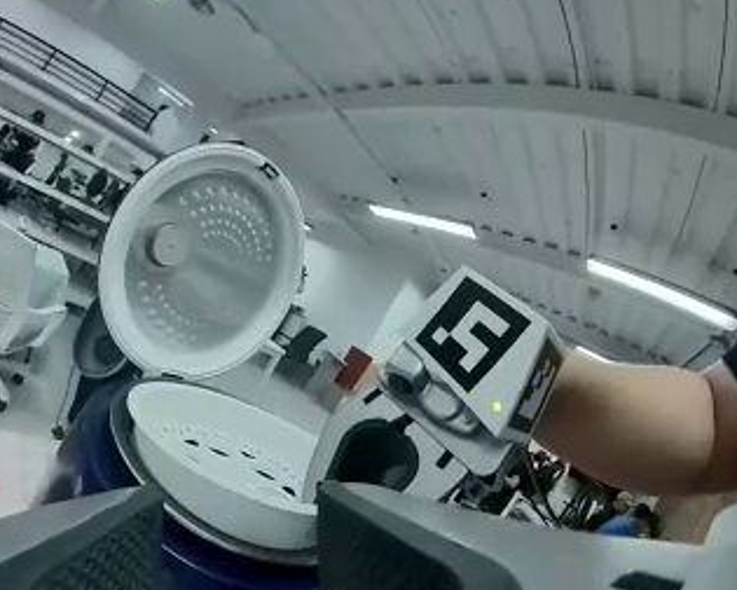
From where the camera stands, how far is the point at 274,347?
279.0cm

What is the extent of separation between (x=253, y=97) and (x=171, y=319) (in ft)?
12.585

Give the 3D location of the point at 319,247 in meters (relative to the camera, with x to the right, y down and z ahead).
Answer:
(-0.668, -0.682, 5.030)

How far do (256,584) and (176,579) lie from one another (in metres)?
0.046

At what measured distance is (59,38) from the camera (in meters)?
2.363

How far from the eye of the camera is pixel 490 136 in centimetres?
267.3

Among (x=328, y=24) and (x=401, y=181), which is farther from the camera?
(x=401, y=181)

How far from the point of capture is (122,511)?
0.203ft

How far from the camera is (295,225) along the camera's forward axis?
439 millimetres

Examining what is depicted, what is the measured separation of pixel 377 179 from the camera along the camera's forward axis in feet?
12.925

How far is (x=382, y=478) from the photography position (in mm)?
240

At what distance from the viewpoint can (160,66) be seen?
2.818 metres

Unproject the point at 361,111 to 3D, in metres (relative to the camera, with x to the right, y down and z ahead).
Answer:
(0.012, -1.435, 2.713)

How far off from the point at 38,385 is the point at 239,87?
3380mm

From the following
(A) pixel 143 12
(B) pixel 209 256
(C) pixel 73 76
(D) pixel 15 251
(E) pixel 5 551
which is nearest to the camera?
(E) pixel 5 551

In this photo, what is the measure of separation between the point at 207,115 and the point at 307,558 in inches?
164.04

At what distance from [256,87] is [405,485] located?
383.7 centimetres

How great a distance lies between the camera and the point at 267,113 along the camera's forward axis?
129.05 inches

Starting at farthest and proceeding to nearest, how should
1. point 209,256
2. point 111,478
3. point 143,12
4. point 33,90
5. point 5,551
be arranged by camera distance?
point 143,12
point 33,90
point 209,256
point 111,478
point 5,551

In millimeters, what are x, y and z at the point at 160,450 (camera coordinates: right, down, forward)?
(-120, 97, 177)

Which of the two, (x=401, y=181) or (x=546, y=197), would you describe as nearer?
(x=546, y=197)

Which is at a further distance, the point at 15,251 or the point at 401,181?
the point at 401,181

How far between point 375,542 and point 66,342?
286.9cm
